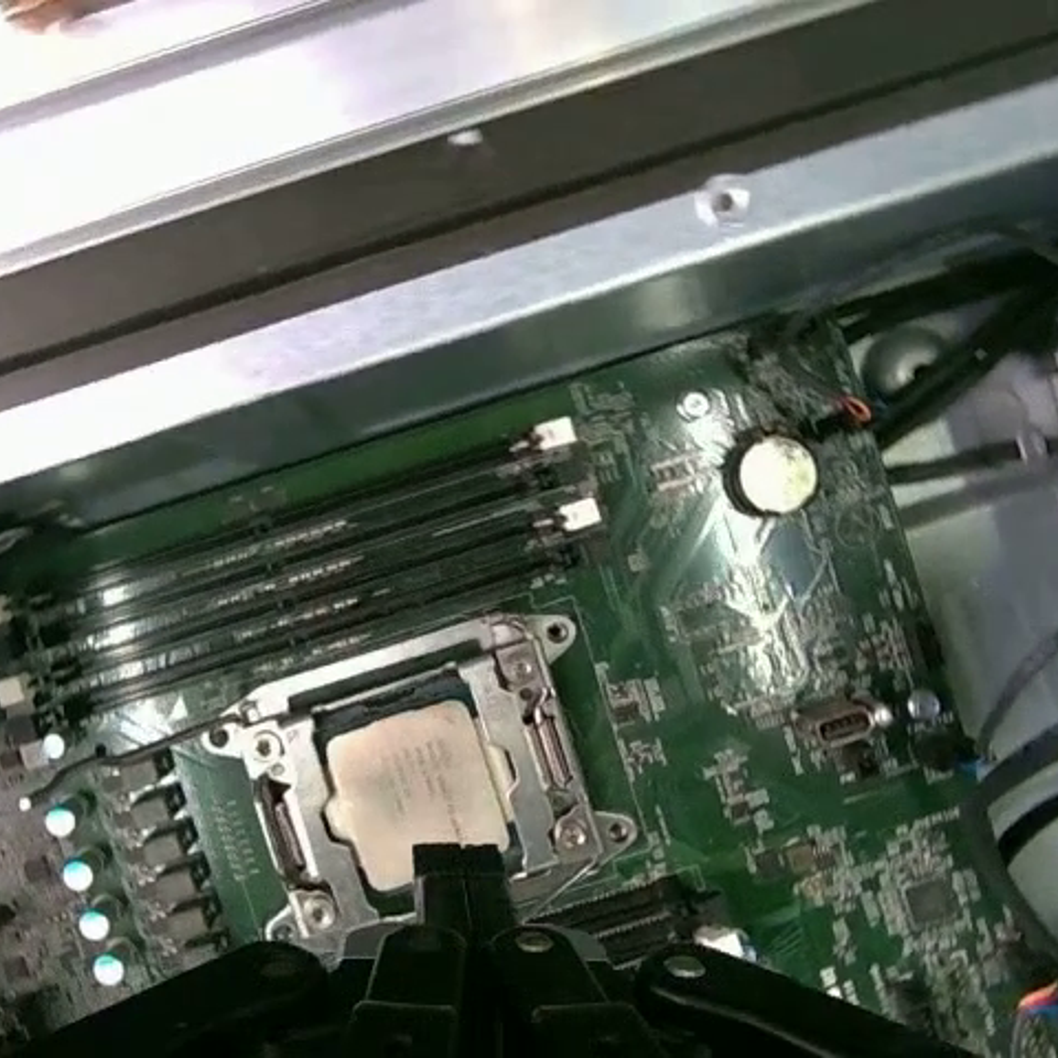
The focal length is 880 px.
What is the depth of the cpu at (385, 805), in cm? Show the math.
Real span ≈ 4.5 cm
Endpoints: (328, 827), (491, 765)
Apparent span = √((491 - 328)² + (827 - 765)²) = 174 px
Distance from the camera = focal length × real span / apparent span = 880 × 4.5 / 174 = 22.8 cm
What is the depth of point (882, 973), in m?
0.233
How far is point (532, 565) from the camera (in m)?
0.227
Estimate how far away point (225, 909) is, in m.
0.234
